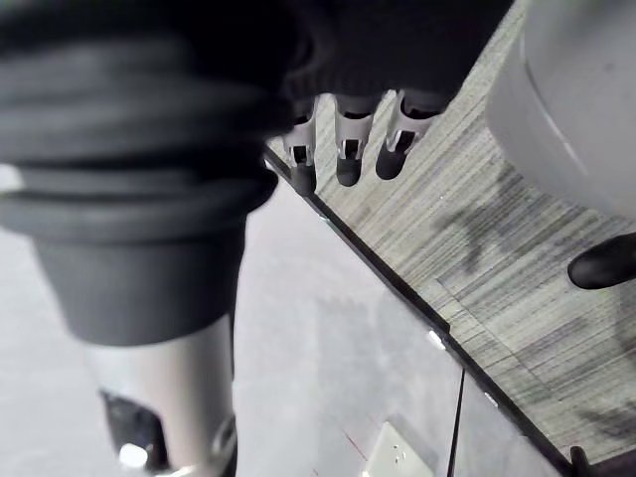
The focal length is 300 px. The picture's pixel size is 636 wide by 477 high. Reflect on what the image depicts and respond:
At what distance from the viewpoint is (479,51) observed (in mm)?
65

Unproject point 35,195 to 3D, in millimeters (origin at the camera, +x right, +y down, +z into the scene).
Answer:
(-37, -7, 40)

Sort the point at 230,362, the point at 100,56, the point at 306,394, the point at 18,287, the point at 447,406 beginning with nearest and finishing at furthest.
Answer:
the point at 100,56 < the point at 230,362 < the point at 18,287 < the point at 306,394 < the point at 447,406

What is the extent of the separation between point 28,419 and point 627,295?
0.783 meters

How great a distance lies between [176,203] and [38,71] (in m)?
0.020

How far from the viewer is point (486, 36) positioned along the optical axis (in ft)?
0.195

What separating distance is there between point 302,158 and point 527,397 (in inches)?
27.47

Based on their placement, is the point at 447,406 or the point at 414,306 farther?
the point at 414,306

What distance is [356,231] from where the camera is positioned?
2.329 feet

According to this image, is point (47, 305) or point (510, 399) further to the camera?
point (510, 399)

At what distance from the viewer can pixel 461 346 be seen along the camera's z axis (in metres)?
0.630

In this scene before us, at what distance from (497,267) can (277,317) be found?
435mm

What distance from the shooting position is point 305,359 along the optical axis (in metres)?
0.387

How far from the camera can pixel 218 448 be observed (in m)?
0.060

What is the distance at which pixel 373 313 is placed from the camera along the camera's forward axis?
0.554 meters

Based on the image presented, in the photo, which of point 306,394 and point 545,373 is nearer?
point 306,394

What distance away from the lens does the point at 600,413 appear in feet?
1.708

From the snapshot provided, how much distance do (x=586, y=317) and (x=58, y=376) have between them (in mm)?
737

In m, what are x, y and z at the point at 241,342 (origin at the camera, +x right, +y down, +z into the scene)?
(-0.080, 0.112, 0.357)

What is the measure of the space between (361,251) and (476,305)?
0.260 metres

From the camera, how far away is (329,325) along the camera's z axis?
46.0cm

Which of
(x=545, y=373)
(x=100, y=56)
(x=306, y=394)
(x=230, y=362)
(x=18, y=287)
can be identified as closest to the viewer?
(x=100, y=56)

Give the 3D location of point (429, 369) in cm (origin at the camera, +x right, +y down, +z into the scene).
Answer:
(20.8, 20.9, 51.7)
